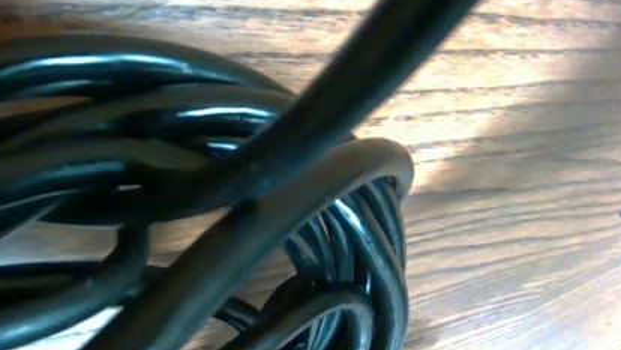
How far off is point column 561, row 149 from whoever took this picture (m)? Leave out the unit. 0.169
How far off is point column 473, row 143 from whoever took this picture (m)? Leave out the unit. 0.135
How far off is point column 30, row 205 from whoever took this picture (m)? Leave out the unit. 0.062
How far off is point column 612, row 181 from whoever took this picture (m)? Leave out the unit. 0.213
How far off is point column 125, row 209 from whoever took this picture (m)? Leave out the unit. 0.067
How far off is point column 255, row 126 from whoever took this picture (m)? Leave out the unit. 0.078
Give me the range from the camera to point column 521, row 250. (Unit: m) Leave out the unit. 0.195
